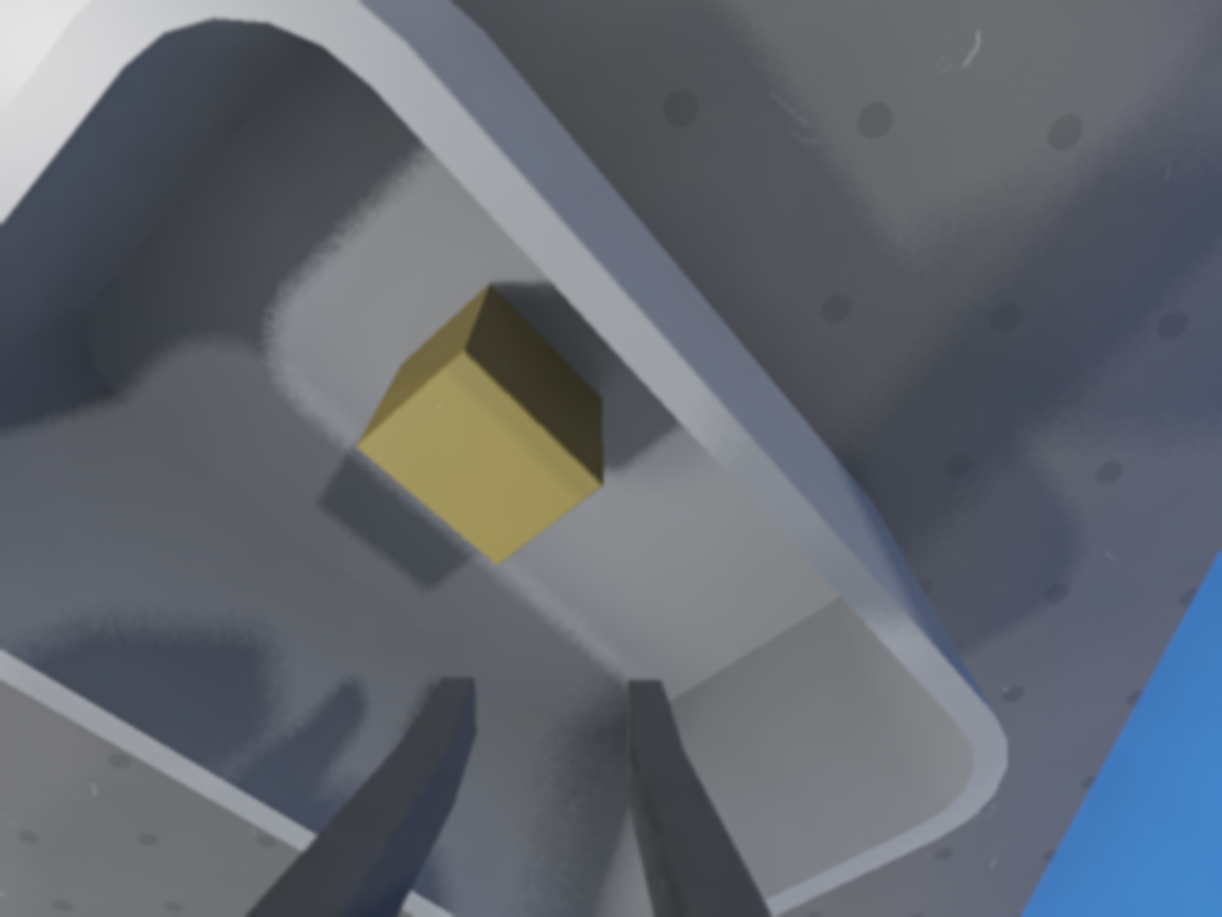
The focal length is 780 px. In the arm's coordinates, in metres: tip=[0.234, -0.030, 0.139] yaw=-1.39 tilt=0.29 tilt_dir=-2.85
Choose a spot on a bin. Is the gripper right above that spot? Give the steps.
Bin: pixel (323, 593)
Going straight down, the gripper lands at: (564, 507)
Offset right in the picture ~ -0.073 m
Offset up in the picture ~ -0.052 m
Picture right, in the arm's axes = (cos(yaw), sin(yaw)) = (cos(-1.39), sin(-1.39)) = (0.180, -0.984)
Picture up, in the arm's axes = (-sin(yaw), cos(yaw)) = (0.984, 0.180)
Move = offset right * picture right + offset up * picture up = -0.073 * (0.180, -0.984) + (-0.052) * (0.984, 0.180) = (-0.064, 0.062) m
Goal = tip + move = (0.234, -0.030) + (-0.064, 0.062) = (0.170, 0.032) m
Length of the move = sqrt((-0.064)**2 + 0.062**2) = 0.089 m
Lined up (within 0.02 m)? 0.089 >= 0.02, so no
